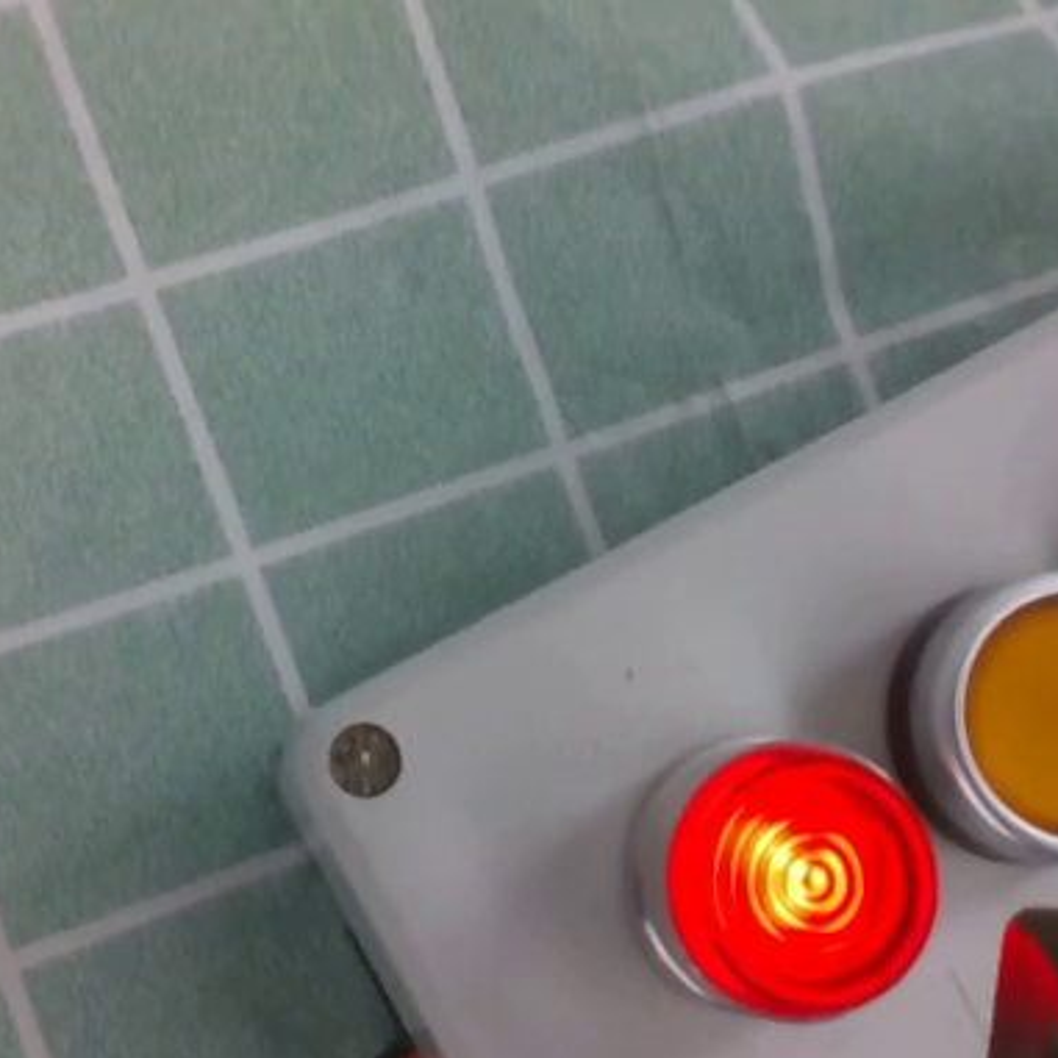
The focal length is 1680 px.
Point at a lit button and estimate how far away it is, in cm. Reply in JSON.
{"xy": [787, 876], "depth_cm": 15.0}
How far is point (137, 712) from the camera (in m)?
0.221
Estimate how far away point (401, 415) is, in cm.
23.1
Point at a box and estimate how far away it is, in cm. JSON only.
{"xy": [509, 734], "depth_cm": 16.4}
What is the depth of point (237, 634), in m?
0.224
